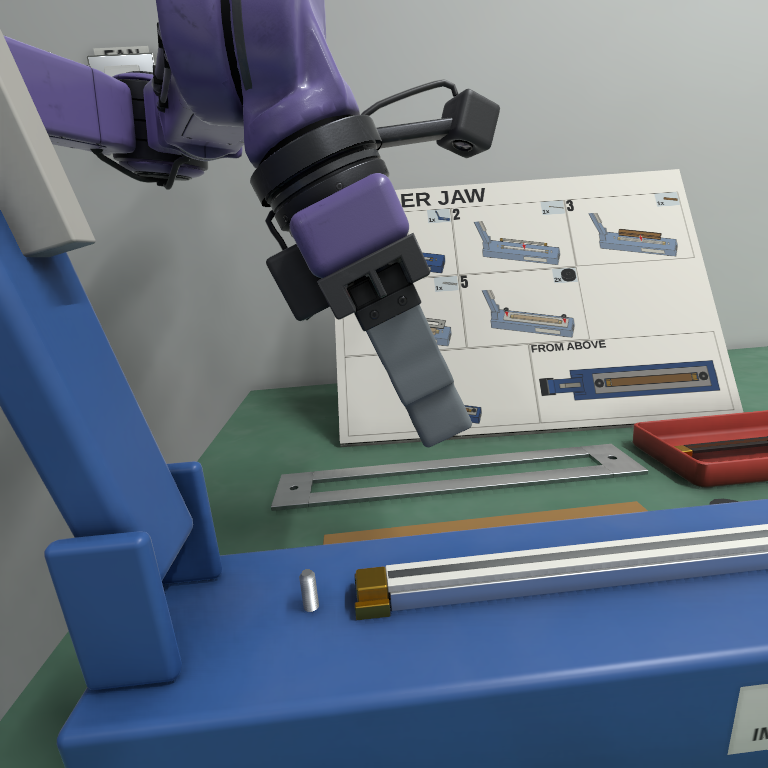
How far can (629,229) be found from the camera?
0.518 meters

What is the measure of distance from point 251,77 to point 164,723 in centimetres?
24.3

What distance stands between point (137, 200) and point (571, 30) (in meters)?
0.651

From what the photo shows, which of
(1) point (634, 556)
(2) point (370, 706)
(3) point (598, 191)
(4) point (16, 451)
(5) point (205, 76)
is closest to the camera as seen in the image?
(2) point (370, 706)

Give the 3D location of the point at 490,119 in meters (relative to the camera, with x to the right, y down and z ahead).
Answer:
(0.057, -0.141, 0.238)

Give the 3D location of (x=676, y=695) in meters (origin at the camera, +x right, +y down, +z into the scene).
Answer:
(0.094, 0.101, 0.144)

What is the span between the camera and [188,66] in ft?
0.632

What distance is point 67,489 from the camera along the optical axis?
5.31 inches

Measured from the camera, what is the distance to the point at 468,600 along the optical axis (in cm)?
17.1

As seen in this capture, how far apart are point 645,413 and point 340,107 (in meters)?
0.423

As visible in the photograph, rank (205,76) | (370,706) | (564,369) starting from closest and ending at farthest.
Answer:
(370,706) → (205,76) → (564,369)

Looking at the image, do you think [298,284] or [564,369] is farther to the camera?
[564,369]

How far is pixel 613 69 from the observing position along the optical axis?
634mm

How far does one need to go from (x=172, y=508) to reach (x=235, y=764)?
0.274 ft

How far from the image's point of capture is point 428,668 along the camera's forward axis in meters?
0.146

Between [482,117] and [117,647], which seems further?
[482,117]

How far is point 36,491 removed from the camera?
744 mm

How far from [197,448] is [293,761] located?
0.666 m

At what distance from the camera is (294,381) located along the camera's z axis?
2.376 feet

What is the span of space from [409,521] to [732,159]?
0.760m

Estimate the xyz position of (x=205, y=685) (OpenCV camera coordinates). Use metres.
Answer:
(-0.058, 0.098, 0.146)

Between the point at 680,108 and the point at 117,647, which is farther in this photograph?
the point at 680,108

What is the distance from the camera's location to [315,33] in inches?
7.59
